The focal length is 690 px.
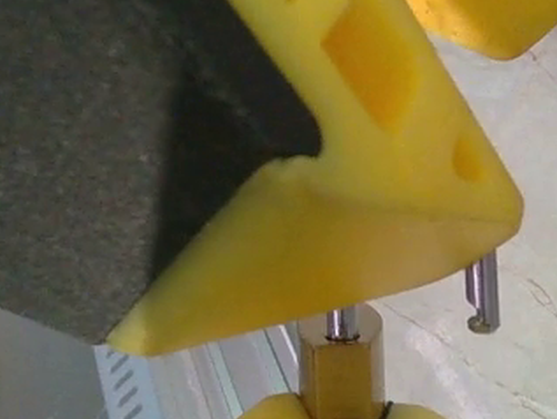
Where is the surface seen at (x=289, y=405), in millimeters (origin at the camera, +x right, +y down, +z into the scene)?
(1, 25, 89)

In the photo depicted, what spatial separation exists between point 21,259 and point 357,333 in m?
0.04

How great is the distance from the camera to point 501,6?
104 mm

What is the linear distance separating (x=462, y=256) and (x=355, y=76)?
0.95 inches

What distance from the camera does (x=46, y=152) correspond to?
4.8 cm

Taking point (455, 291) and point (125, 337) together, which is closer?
point (125, 337)

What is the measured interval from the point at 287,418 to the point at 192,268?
0.04m

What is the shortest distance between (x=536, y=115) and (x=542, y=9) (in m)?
0.19

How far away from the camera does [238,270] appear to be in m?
0.05

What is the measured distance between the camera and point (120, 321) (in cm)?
6.1

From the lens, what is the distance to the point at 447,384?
0.888ft

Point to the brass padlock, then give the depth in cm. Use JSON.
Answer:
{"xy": [339, 374], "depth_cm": 8.6}

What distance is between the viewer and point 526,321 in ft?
0.84

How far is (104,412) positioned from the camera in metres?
0.41

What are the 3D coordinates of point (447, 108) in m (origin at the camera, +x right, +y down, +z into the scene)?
(0.015, -0.009, 0.061)

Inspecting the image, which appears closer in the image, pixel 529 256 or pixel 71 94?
pixel 71 94

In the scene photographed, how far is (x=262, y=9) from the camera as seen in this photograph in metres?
0.04

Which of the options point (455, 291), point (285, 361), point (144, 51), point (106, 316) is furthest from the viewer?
point (285, 361)
